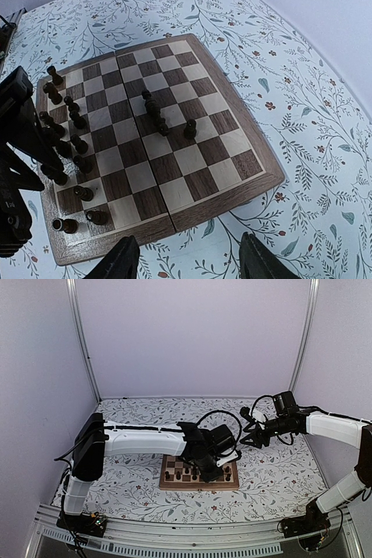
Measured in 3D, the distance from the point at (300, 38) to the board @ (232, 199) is 427 millimeters.
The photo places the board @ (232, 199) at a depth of 213 millimeters.
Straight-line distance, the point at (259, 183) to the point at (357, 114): 298 millimeters.
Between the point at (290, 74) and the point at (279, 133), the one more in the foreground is the point at (279, 133).
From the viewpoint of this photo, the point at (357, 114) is 316 millimeters away.
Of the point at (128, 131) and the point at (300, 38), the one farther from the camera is the point at (300, 38).
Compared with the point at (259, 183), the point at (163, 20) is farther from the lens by 171 millimeters.
